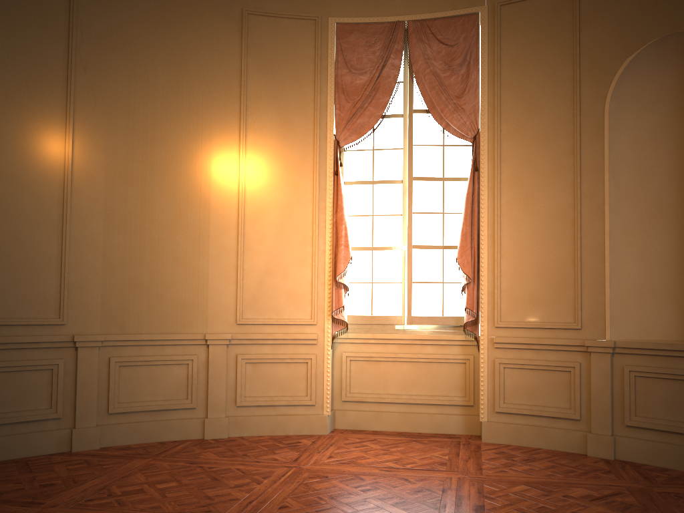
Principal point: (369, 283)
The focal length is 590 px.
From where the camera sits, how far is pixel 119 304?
4794mm

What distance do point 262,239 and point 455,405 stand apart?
90.0 inches

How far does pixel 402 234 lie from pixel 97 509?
3.32 metres

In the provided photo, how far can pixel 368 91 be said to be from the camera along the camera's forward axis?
5.30 meters

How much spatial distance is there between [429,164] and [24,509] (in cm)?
399

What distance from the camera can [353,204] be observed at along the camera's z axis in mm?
5581

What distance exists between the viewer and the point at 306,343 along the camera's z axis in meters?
5.25

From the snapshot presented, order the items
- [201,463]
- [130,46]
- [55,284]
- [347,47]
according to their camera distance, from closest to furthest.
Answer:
[201,463]
[55,284]
[130,46]
[347,47]

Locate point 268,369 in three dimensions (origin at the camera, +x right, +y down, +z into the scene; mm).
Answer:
(-891, 750, 5216)

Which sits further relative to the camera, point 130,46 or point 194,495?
point 130,46

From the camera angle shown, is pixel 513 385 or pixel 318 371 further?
pixel 318 371

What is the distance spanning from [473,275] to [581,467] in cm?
172

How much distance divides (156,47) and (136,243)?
167 centimetres

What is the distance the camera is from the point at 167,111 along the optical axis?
503 centimetres

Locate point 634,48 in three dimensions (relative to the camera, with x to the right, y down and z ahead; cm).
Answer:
(202, -179, 451)

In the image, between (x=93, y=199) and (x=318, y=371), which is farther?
(x=318, y=371)

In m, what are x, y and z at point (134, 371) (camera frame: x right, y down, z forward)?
(-1.92, 0.71, 4.84)

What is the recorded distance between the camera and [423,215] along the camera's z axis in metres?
5.37

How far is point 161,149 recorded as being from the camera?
500 centimetres

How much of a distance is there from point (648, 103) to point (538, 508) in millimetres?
3320

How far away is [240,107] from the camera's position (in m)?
5.25

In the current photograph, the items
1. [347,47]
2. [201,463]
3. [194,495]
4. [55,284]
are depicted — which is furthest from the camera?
[347,47]

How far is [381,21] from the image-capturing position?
17.7ft
